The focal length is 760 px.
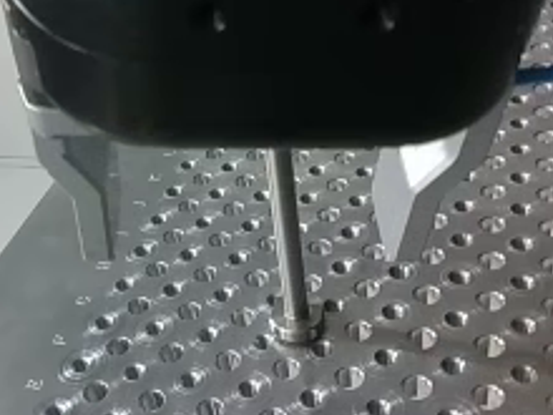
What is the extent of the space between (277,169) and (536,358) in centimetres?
10.0

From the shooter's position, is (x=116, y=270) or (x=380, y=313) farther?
(x=116, y=270)

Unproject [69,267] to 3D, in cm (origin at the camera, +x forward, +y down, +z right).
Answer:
(30.2, 2.4, -8.3)

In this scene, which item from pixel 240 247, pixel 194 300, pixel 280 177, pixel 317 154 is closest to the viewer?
pixel 280 177

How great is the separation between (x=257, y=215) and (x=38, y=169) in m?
1.453

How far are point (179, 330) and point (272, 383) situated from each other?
4.1cm

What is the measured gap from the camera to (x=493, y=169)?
1.064 feet

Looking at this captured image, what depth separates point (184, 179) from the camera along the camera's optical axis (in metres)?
0.342

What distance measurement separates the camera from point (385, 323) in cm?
26.3

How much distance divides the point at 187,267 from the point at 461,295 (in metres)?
0.100

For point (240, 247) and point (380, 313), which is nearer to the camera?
point (380, 313)

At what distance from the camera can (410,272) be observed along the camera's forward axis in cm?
28.3

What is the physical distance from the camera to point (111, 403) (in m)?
0.245

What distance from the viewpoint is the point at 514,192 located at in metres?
0.311

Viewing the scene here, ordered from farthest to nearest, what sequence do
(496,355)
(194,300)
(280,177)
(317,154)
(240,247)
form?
(317,154), (240,247), (194,300), (496,355), (280,177)

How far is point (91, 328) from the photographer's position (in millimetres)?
273

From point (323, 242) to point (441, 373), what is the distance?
7.4 cm

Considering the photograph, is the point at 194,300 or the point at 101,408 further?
the point at 194,300

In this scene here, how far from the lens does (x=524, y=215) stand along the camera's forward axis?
0.299m

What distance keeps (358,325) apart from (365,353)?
0.014 m

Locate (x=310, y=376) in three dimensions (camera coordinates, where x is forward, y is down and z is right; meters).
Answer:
(0.247, 0.054, 0.011)

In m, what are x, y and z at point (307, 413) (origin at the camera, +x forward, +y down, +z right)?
(0.236, 0.063, 0.009)

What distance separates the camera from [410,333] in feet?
0.852
